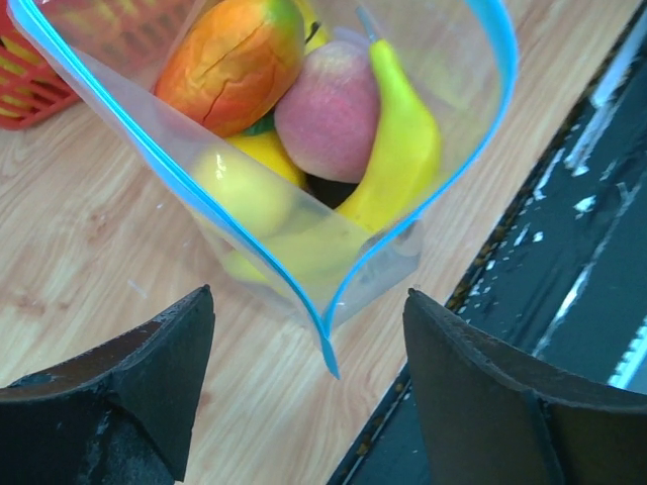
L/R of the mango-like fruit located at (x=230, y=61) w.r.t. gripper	left
